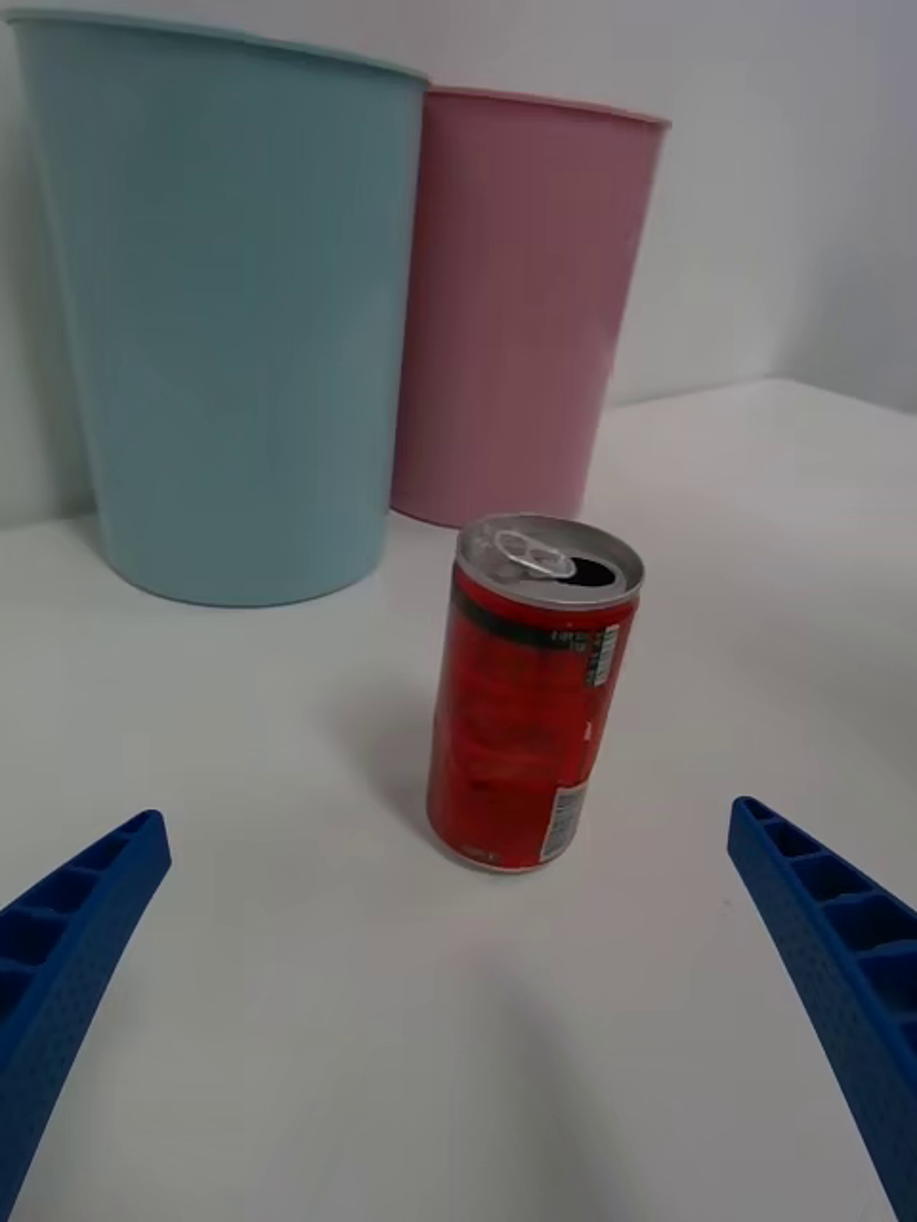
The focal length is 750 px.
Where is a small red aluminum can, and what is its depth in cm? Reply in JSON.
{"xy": [526, 695], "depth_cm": 20.0}
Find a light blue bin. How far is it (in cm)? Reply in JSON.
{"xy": [218, 316], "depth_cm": 28.9}
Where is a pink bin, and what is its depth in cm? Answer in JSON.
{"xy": [518, 304], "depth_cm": 38.6}
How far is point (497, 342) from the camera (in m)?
0.397
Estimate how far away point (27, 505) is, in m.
0.406
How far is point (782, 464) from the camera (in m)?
0.630
